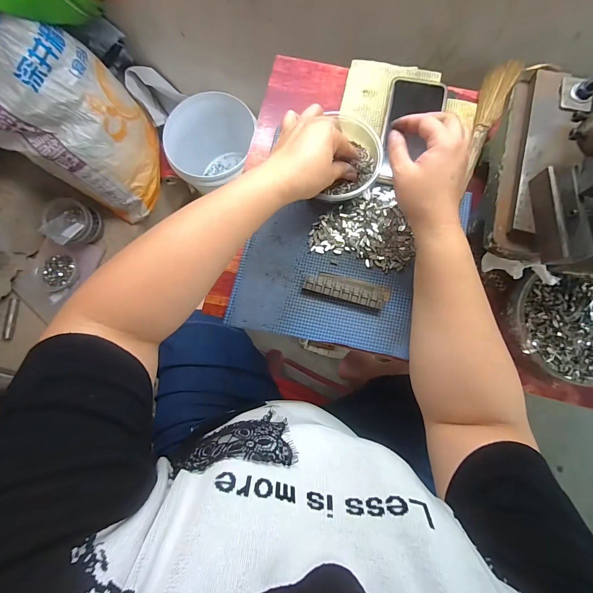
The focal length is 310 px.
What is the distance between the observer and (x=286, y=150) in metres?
0.313

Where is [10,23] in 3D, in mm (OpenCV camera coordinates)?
(-526, -503, 571)

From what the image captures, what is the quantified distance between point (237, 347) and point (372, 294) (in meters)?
0.319

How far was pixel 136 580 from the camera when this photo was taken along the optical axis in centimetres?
15.4

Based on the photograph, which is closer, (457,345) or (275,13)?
(457,345)

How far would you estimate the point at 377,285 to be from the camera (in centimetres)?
38.8

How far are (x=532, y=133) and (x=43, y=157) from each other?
0.953m

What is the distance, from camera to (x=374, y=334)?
0.381 m

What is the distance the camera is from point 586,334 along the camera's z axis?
34.1 cm

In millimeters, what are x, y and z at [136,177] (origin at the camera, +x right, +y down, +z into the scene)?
(-446, -331, 863)

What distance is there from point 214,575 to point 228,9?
89.0cm

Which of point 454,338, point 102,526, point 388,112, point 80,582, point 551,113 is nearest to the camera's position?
point 80,582

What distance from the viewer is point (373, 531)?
223mm

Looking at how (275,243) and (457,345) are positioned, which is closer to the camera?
(457,345)

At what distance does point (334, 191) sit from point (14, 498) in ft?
1.238

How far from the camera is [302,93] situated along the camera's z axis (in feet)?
1.496

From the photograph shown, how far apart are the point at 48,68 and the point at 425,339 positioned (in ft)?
2.865

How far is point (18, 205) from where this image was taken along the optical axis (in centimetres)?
86.4

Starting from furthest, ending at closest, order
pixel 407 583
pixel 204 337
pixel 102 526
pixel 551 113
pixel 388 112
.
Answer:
pixel 204 337
pixel 388 112
pixel 551 113
pixel 407 583
pixel 102 526

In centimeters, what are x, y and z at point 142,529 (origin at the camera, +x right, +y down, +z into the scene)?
(-8.9, 13.4, 17.9)

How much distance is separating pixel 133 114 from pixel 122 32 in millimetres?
229

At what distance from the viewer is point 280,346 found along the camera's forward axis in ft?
3.741

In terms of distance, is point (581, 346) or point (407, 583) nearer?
point (407, 583)
